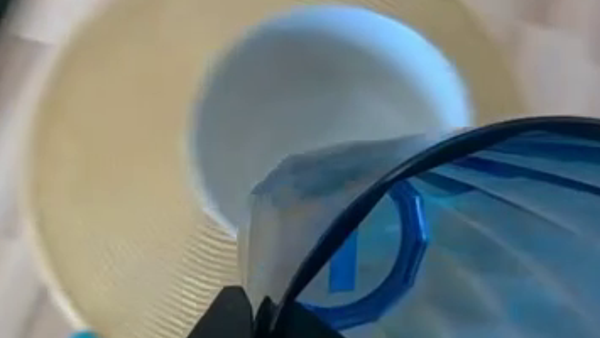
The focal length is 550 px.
Operator: If I'm looking through this camera, how far away is the surface at (391, 239)?
Robot: 17.2 cm
Operator: Taking depth into account, what's the distance between the surface at (472, 66) and the surface at (384, 303)?
Robot: 29.2 cm
Operator: Depth comparison between the surface at (472, 66) and the surface at (384, 303): which is farther?
Robot: the surface at (472, 66)
Operator: depth of the surface at (502, 32)
Robot: 43.1 cm
Operator: How far does the surface at (501, 9) lie from the point of view of this shot?
Robot: 43.8 cm
Operator: Measure the surface at (502, 32) to the surface at (501, 9), straight line.
Robot: 1.9 cm
Operator: Where along the depth axis is the surface at (472, 0), counting from the camera?
Robot: 44.1 cm
